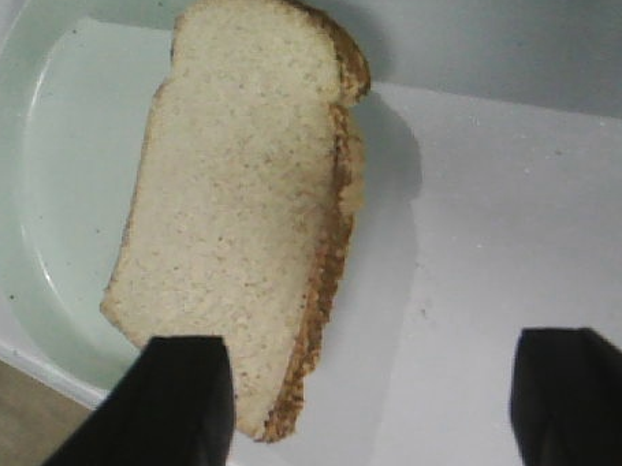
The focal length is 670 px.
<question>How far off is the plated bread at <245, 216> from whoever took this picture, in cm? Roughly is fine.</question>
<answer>It's roughly 23 centimetres from the lens.</answer>
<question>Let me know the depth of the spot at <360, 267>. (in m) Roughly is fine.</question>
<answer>The camera is 0.24 metres from the spot at <360, 267>.</answer>
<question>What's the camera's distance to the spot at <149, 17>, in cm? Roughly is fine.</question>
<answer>29 centimetres or so.</answer>
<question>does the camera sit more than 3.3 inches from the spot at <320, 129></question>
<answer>Yes.</answer>
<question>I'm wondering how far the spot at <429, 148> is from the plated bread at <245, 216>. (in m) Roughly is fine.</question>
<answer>I'd say 0.07 metres.</answer>
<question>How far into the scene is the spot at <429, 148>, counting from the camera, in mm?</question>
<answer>That's 225 millimetres.</answer>
